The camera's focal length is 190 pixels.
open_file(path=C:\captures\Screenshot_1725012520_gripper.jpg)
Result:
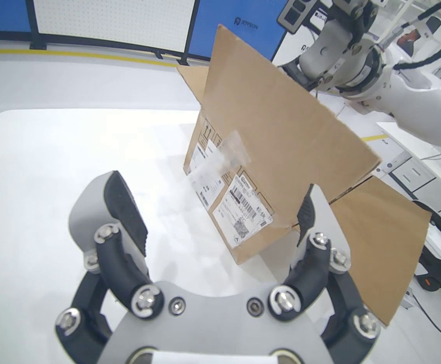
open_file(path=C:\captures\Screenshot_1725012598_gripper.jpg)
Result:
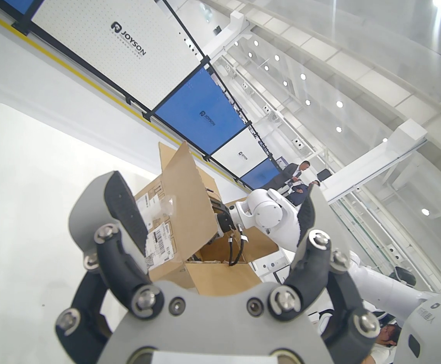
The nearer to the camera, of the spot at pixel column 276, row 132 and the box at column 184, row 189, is the box at column 184, row 189.
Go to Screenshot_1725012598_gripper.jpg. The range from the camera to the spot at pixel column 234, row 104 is 3131 millimeters.
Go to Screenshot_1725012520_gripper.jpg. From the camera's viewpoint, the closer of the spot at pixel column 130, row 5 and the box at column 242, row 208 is the box at column 242, row 208.
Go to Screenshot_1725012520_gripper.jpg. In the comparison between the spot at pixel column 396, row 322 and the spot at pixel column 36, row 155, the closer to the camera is the spot at pixel column 36, row 155.
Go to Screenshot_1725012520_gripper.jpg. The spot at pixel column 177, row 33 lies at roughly 2055 millimeters from the camera.
